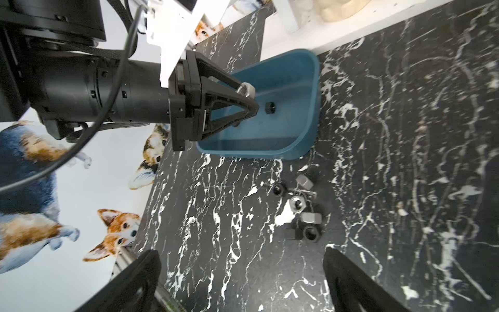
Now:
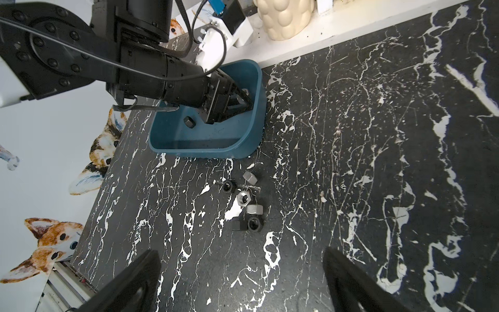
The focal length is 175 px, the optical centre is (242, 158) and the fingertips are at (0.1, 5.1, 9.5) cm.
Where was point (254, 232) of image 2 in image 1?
[311, 242]
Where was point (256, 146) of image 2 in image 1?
[310, 146]
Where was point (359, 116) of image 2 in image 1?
[456, 106]
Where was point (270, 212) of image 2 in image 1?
[329, 221]
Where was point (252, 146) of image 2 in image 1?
[306, 146]
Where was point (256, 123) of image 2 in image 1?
[313, 121]
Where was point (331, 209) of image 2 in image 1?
[415, 225]
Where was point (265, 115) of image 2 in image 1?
[319, 110]
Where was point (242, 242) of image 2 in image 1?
[296, 251]
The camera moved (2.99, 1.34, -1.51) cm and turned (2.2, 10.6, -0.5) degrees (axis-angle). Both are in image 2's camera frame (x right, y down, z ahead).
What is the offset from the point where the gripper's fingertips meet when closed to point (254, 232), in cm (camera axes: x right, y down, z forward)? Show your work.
Match in image 1: (311, 242)
Lens distortion: small
With the camera's turn undone = (311, 242) rotated by (-2.2, -10.6, 0.5) degrees = (276, 246)
Parallax in x = 276 − 254 = 22 px
Pixels from centre = 276 − 242 = 34 px
Depth = (focal length × move right − pixels from centre × move ahead) / parallax = (175 × 2.99 − 34 × (-1.51)) / 22 = (523.25 − (-51.34)) / 22 = 574.59 / 22 = 26.1 cm
Right of the camera ≈ 1.9 cm
Down from the camera ≈ 10.3 cm
Offset = (right, down, depth) − fingertips = (1.9, 10.3, 26.1) − (0.1, 5.1, 9.5) = (1.8, 5.2, 16.6) cm
Would closing now pinch that exact spot? no
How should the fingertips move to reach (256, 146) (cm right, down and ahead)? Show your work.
Match in image 1: (310, 146)
Lens distortion: small
With the camera's turn undone = (310, 146) rotated by (-2.2, -10.6, 0.5) degrees = (275, 154)
Parallax in x = 275 − 256 = 19 px
Pixels from centre = 275 − 242 = 33 px
Depth = (focal length × move right − pixels from centre × move ahead) / parallax = (175 × 2.99 − 33 × (-1.51)) / 19 = (523.25 − (-49.83)) / 19 = 573.08 / 19 = 30.2 cm
Right of the camera ≈ 2.5 cm
Down from the camera ≈ -1.8 cm
Offset = (right, down, depth) − fingertips = (2.5, -1.8, 30.2) − (0.1, 5.1, 9.5) = (2.4, -6.9, 20.7) cm
Would closing now pinch that exact spot? no
